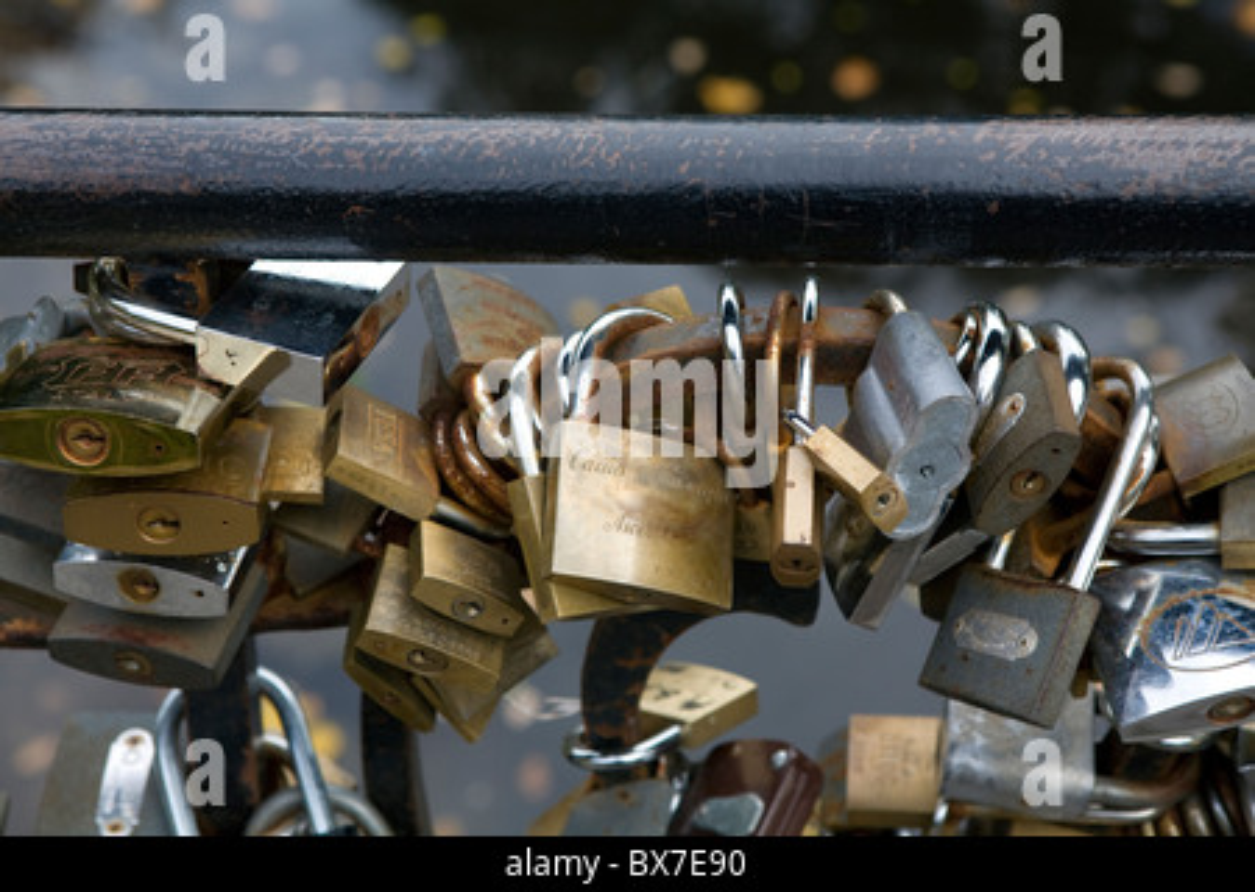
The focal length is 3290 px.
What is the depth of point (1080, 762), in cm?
86.7
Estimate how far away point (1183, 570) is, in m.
0.779
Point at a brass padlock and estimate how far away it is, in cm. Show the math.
Location: (637, 508)
Edge pixels: (578, 349), (698, 611)
Size in pixels = √((698 − 578)² + (611 − 349)²) = 288 px
Real size ≈ 6.5 cm
Depth = focal length × real size / size in pixels = 3290 × 6.5 / 288 = 74.3 cm
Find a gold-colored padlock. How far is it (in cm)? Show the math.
Location: (179, 503)
Edge pixels: (65, 533), (263, 478)
Size in pixels = √((263 − 65)² + (533 − 478)²) = 205 px
Real size ≈ 4.7 cm
Depth = focal length × real size / size in pixels = 3290 × 4.7 / 205 = 75.4 cm
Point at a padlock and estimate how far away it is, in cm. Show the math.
Location: (1036, 614)
Edge pixels: (977, 703), (1153, 394)
Size in pixels = √((1153 − 977)² + (703 − 394)²) = 356 px
Real size ≈ 8.4 cm
Depth = focal length × real size / size in pixels = 3290 × 8.4 / 356 = 77.6 cm
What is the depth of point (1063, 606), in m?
0.770
